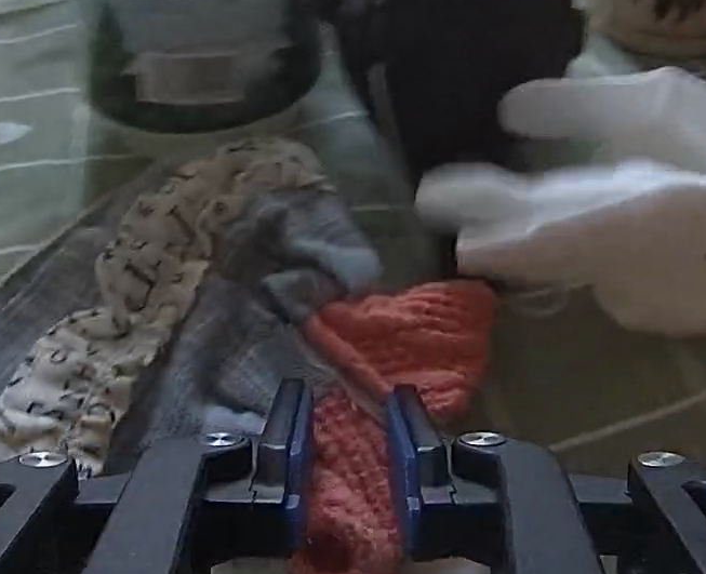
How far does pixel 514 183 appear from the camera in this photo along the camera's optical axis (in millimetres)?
207

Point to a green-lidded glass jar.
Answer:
[186, 4]

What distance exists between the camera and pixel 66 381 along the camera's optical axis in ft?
0.515

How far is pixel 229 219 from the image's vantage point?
0.190 meters

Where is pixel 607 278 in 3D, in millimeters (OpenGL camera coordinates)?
(62, 1, -191)

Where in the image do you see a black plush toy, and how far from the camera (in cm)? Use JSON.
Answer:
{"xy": [456, 15], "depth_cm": 22.0}

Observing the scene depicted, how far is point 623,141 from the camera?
219 millimetres

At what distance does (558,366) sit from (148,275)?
10.1 cm

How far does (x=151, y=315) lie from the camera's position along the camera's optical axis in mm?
169

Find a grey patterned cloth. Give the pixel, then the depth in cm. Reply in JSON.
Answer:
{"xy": [143, 296], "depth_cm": 17.0}

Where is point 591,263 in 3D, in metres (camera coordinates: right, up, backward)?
(0.057, 0.005, -0.189)

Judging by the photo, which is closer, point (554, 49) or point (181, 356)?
point (181, 356)

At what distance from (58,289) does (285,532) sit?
0.316ft

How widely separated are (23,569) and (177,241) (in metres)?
0.113

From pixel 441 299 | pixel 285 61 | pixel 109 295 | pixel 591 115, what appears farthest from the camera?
pixel 285 61

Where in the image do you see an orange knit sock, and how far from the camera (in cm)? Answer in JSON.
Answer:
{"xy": [391, 350], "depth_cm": 18.1}

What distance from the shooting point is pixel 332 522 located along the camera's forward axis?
138 millimetres

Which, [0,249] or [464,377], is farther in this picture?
[0,249]

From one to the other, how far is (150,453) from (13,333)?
8.4 cm

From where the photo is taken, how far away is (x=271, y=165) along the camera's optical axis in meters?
0.202

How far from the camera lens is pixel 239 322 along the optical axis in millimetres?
178
